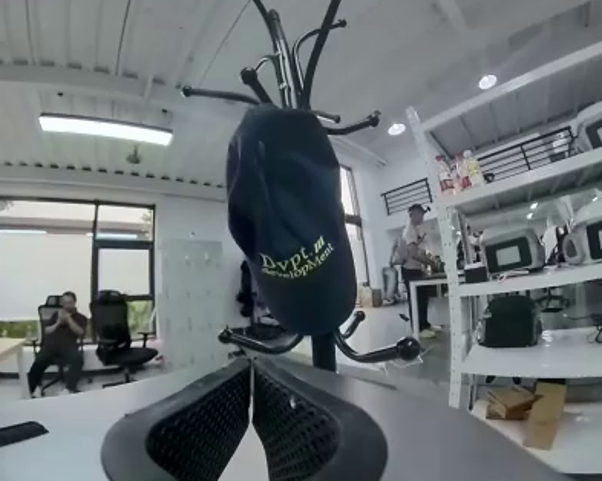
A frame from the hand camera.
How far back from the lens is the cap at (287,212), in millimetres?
208
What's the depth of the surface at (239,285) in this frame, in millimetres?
3787
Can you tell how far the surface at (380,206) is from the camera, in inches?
272.6
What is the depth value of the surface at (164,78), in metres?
1.486
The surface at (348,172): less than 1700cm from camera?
Yep
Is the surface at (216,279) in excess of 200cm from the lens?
Yep
